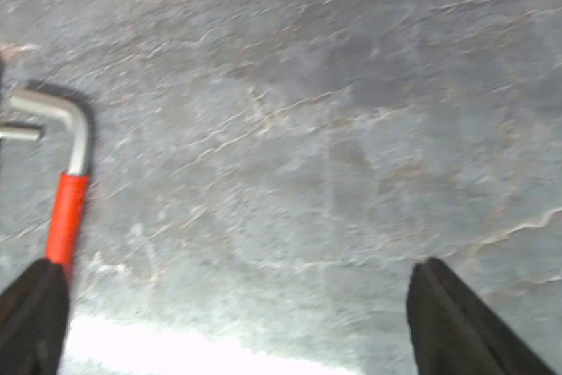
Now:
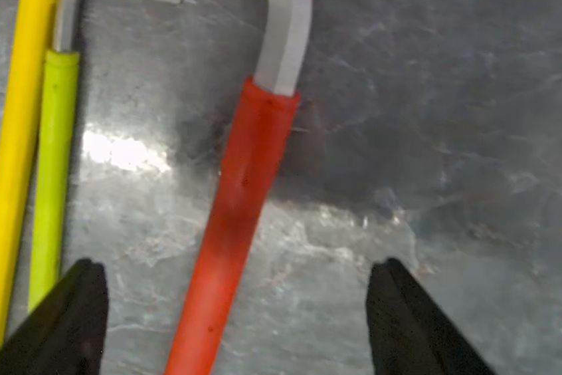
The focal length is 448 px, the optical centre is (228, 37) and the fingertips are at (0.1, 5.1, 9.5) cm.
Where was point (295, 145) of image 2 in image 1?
[92, 206]
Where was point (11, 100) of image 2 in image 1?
out of view
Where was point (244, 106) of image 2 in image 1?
[62, 186]
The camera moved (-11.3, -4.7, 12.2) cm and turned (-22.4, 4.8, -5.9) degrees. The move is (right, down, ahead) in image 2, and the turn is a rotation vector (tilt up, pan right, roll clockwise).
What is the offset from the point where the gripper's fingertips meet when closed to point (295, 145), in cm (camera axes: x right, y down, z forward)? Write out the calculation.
In image 1: (92, 206)
Lens distortion: small
With the camera's turn undone = (92, 206) rotated by (22.4, -4.8, 5.9) degrees = (52, 10)
Shift in x = 52 - 295 = -243 px
Pixels from centre = 52 - 228 = -176 px
Depth = (focal length * move right - pixels from centre * move ahead) / shift = (448 * (-11.3) - (-176) * 12.2) / (-243) = (-5062.4 - (-2147.2)) / (-243) = -2915.2 / (-243) = 12.0 cm
Right of the camera ≈ 1.8 cm
Down from the camera ≈ 2.7 cm
From the fingertips = (right, down, depth) - fingertips = (1.8, 2.7, 12.0) - (0.1, 5.1, 9.5) = (1.7, -2.4, 2.5) cm
Between the fingers? no
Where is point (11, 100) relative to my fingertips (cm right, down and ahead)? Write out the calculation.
In image 1: out of view, so can't triangulate
Estimated depth ≈ 12.0 cm
Right of the camera = (x - centre x) * depth / focal length = (11 - 228) * 12.0 / 448 = -5.8 cm
Down from the camera = (y - centre y) * depth / focal length = (100 - 37) * 12.0 / 448 = 1.7 cm
From the fingertips = (right, down, depth) - fingertips = (-5.8, 1.7, 12.0) - (0.1, 5.1, 9.5) = (-5.9, -3.4, 2.5) cm
Between the fingers? no
